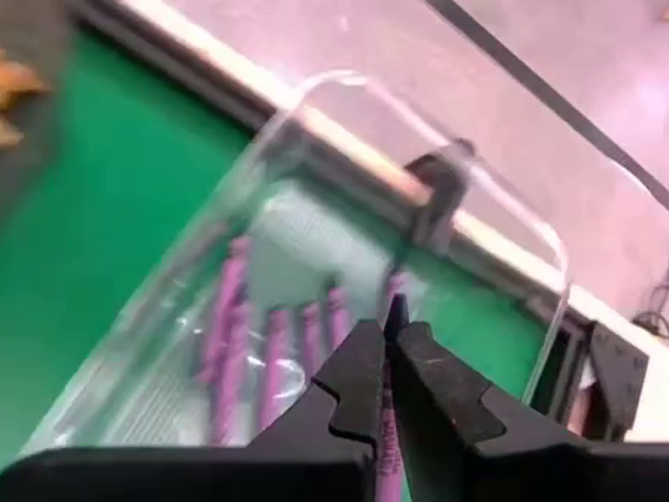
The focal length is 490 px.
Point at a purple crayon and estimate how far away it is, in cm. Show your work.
Position in the image: (235, 266)
Edges: (207, 383), (241, 236)
Apparent size = sqrt((241 - 207)^2 + (383 - 236)^2) = 151 px
Actual size ≈ 8.1 cm
Depth = focal length * actual size / apparent size = 490 * 8.1 / 151 = 26.3 cm
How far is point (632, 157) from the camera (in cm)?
174.4
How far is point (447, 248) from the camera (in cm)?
30.8
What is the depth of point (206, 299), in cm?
26.4
